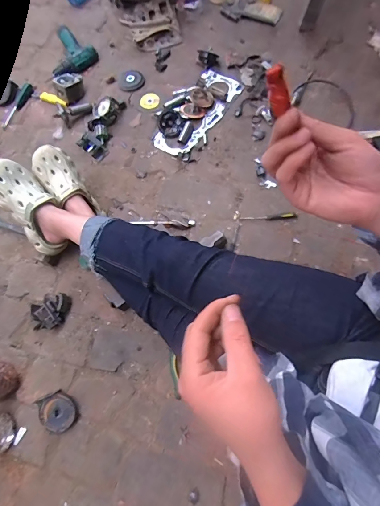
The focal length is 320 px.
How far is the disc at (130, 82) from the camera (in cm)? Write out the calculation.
Edges: (118, 81), (145, 81)
Real span ≈ 8.8 cm
Span in the image = 145 - 118 = 27 px
Distance from the camera = focal length * real span / span in the image = 320 * 8.8 / 27 = 104.3 cm
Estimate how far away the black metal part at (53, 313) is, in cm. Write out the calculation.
Edges: (30, 307), (71, 307)
Real span ≈ 10.7 cm
Span in the image = 71 - 30 = 41 px
Distance from the camera = focal length * real span / span in the image = 320 * 10.7 / 41 = 83.5 cm
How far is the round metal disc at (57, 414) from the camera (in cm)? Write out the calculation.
Edges: (40, 421), (77, 404)
Real span ≈ 9.8 cm
Span in the image = sqrt((77 - 40)^2 + (421 - 404)^2) = 41 px
Distance from the camera = focal length * real span / span in the image = 320 * 9.8 / 41 = 76.5 cm
